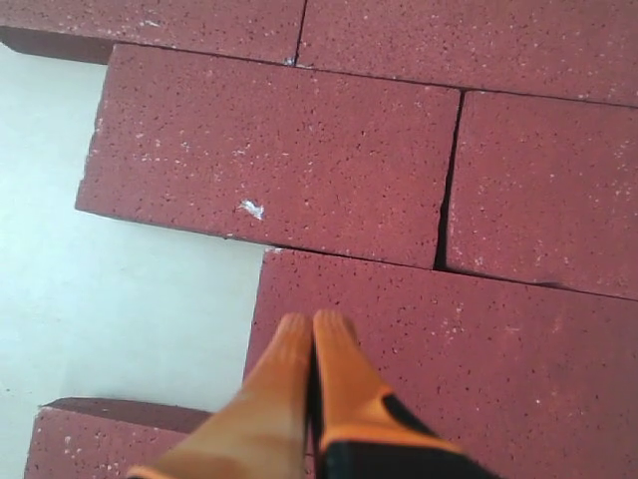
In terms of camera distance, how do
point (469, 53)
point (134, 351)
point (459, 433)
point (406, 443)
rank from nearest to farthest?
point (406, 443) < point (459, 433) < point (469, 53) < point (134, 351)

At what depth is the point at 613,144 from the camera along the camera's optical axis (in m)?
0.30

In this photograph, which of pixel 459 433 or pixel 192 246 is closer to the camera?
pixel 459 433

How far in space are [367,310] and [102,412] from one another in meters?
0.18

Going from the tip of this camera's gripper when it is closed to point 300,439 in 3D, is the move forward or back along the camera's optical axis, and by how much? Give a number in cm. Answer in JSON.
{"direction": "back", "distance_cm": 5.2}

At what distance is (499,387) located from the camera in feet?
0.96

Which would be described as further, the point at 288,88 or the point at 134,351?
the point at 134,351

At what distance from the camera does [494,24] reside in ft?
1.05

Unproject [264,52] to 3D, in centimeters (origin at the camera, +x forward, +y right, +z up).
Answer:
(33.0, -3.6, 11.1)

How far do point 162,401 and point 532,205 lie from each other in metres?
0.28

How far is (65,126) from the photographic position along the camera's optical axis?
38.4 cm

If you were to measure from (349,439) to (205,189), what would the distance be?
0.894 feet

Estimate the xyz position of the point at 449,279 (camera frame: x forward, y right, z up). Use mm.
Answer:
(302, 80, -37)

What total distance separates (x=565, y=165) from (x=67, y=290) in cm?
35.5

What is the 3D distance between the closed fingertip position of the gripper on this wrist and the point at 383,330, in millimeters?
190

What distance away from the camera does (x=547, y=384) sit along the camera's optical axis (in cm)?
29.0

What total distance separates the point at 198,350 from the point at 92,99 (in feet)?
0.69

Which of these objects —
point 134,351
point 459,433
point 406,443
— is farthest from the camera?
point 134,351

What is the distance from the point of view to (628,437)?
28.3 cm

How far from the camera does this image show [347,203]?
0.32 metres

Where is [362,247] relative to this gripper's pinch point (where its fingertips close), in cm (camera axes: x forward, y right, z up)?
(19.0, 2.9, 1.4)

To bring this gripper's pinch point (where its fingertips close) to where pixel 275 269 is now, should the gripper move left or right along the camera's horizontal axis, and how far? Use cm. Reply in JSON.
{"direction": "left", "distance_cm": 2.6}

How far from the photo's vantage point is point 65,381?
1.179 ft

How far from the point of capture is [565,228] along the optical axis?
30.0 centimetres

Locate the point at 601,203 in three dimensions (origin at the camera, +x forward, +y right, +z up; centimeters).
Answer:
(30.0, 17.2, 1.0)

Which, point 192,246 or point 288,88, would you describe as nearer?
point 288,88

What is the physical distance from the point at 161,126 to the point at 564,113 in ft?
0.85
